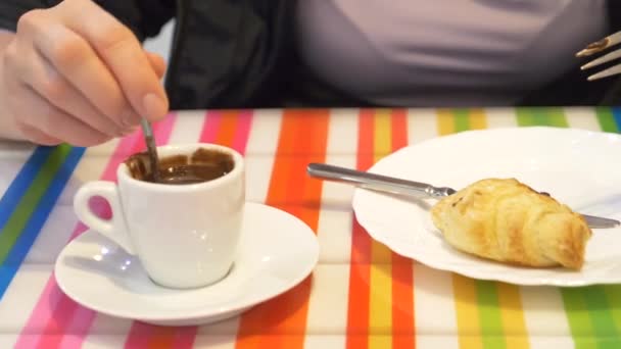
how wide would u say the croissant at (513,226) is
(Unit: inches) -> 1.7
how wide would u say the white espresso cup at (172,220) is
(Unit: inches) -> 3.0
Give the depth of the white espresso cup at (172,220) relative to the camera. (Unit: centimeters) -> 73.0
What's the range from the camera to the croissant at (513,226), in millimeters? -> 741
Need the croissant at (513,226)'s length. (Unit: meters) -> 0.084
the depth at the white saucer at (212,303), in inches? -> 29.0
